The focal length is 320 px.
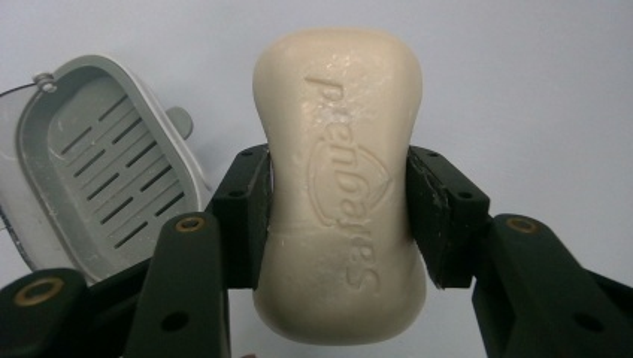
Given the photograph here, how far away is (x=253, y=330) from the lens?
19.7cm

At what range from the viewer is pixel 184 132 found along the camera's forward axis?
7.05 inches

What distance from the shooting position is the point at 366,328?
80 millimetres

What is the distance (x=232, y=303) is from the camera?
199mm

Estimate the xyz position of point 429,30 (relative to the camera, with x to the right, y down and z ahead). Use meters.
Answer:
(0.084, -0.109, 0.236)

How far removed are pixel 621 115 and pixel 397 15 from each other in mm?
176

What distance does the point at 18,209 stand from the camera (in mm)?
156

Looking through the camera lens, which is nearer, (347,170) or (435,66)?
(347,170)

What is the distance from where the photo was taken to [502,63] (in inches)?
9.17

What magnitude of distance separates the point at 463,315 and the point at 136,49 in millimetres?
285

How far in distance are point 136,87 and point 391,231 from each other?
153 millimetres

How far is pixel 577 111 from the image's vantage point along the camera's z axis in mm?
230

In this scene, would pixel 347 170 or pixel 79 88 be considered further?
pixel 79 88

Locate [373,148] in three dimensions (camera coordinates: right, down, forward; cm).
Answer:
(1.5, -0.8, 8.3)

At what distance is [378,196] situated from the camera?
0.274 ft

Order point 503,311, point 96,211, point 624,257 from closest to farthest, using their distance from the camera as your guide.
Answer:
1. point 503,311
2. point 96,211
3. point 624,257

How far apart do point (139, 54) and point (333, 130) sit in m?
0.21

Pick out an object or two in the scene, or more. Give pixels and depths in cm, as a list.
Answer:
- grey soap dish (96, 169): 18.1 cm
